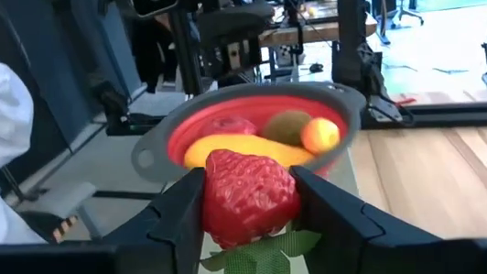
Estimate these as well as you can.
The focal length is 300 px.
Which of the strawberry at <248, 194> or the small orange at <320, 134> survives longer if the picture is cropped downward from its top?
the strawberry

Suppose the picture is drawn on a screen starting at its top row. Which shows up first, the small orange at <320, 134> or the strawberry at <248, 194>?
the small orange

Using a depth slice that isolates whichever of the strawberry at <248, 194> and the brown kiwi is nearer, would the slice contain the brown kiwi?
no

